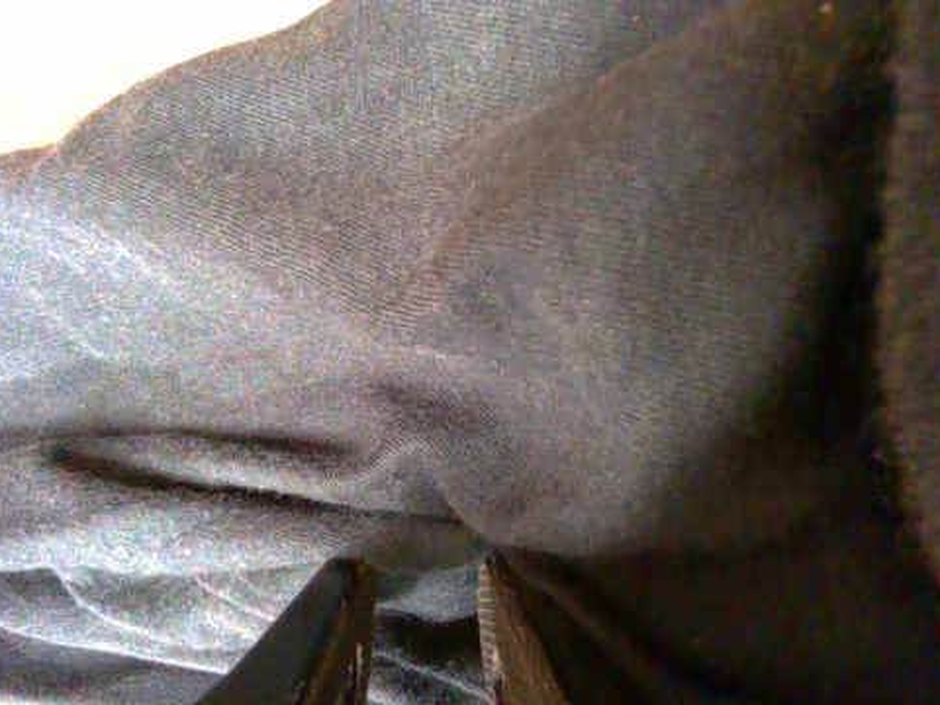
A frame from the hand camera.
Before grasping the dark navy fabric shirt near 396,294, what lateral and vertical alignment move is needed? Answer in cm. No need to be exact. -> left 0, up 4
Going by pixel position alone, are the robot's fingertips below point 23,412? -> yes
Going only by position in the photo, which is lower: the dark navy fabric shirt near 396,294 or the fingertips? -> the fingertips
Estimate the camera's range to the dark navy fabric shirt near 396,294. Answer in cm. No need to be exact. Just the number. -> 8
